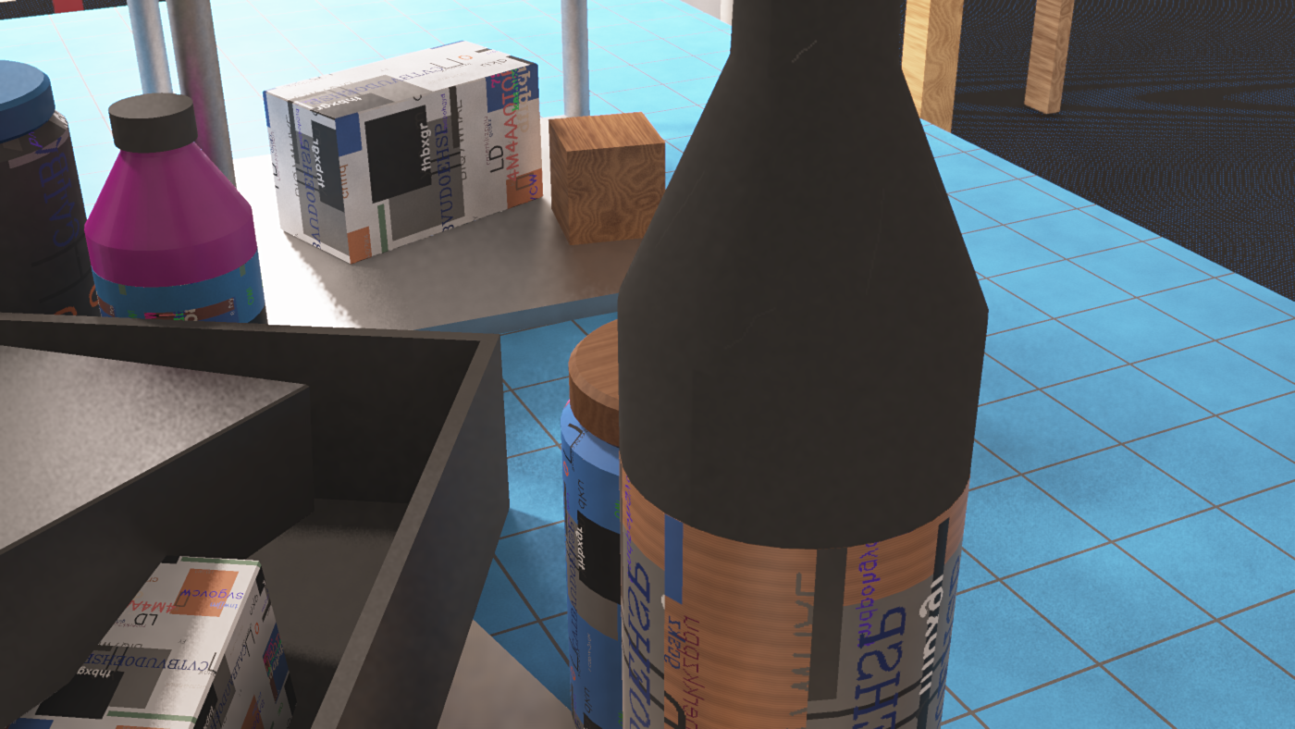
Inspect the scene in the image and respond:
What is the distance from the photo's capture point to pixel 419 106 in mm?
746

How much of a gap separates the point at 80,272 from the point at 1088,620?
0.416m

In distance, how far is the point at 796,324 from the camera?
0.270m

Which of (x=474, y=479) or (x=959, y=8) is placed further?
(x=959, y=8)

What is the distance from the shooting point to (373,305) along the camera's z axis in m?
0.707

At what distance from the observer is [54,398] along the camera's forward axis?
0.441m

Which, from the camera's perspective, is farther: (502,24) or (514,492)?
(502,24)

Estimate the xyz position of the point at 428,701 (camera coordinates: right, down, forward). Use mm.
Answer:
(-67, 103, 449)

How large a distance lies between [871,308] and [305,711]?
0.271 metres

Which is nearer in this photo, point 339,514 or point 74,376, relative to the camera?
point 74,376

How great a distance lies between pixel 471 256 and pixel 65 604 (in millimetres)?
417

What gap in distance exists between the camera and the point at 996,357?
68.0 centimetres

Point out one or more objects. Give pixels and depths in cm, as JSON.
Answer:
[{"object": "cube", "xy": [605, 176], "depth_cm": 75.6}]

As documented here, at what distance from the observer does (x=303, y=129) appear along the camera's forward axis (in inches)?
28.96

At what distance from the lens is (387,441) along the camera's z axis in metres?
0.556

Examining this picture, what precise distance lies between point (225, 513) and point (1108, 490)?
1.120ft

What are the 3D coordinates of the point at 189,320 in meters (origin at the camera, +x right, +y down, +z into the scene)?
(-0.171, -0.016, 0.552)

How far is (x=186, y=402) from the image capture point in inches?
17.33
